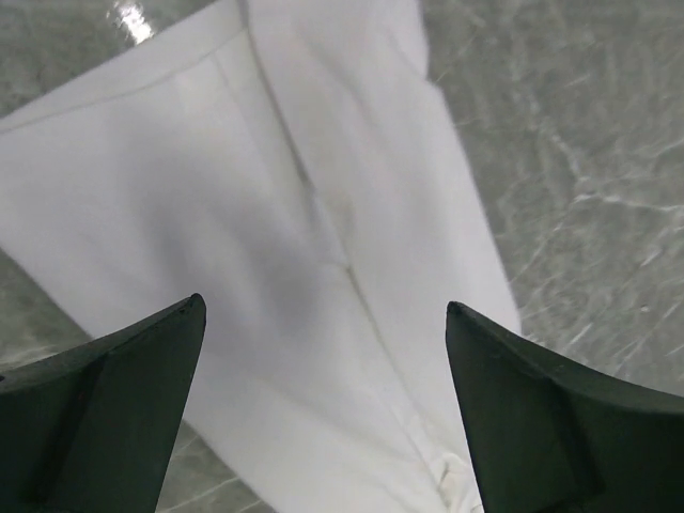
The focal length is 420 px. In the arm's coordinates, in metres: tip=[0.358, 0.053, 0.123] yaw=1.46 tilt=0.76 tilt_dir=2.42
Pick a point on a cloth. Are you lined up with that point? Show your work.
Cloth: pixel (267, 165)
Where the gripper would land if lowered straight down: (244, 245)
Gap right in the picture ≈ 0.014 m
Gap up in the picture ≈ 0.045 m
Picture right, in the arm's axes = (cos(yaw), sin(yaw)) = (cos(1.46), sin(1.46)) = (0.111, 0.994)
Picture up, in the arm's axes = (-sin(yaw), cos(yaw)) = (-0.994, 0.111)
Move = gap right × picture right + gap up × picture up = 0.014 × (0.111, 0.994) + 0.045 × (-0.994, 0.111) = (-0.043, 0.019) m
Target = tip + move = (0.358, 0.053) + (-0.043, 0.019) = (0.315, 0.072) m
Length of the move = √((-0.043)² + 0.019²) = 0.047 m
Lined up (within 0.02 m)? 0.047 ≥ 0.02, so no
